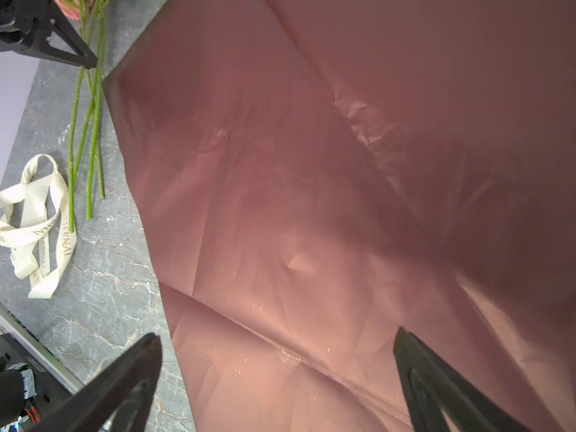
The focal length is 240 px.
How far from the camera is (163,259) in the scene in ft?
0.920

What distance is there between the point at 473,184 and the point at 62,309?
0.502 m

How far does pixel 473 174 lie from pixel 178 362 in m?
0.321

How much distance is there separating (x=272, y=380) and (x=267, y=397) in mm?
15

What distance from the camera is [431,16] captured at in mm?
214

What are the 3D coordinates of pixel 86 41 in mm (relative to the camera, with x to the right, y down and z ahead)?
(-343, -278, 388)

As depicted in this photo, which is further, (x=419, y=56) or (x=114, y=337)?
(x=114, y=337)

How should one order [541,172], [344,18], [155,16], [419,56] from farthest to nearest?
[155,16], [344,18], [419,56], [541,172]

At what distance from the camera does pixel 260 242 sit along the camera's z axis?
0.243m

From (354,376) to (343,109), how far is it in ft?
0.717

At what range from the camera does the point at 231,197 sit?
0.852ft

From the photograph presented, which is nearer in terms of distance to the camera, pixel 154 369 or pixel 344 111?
pixel 154 369

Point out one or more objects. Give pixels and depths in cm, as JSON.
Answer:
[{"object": "cream printed ribbon", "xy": [37, 224], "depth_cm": 35.9}]

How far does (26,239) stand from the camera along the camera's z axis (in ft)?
1.127

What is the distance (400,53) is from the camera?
0.219 m

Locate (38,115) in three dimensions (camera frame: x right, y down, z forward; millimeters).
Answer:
(-452, -170, 413)

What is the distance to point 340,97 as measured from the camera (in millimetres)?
232

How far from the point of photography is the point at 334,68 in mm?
237
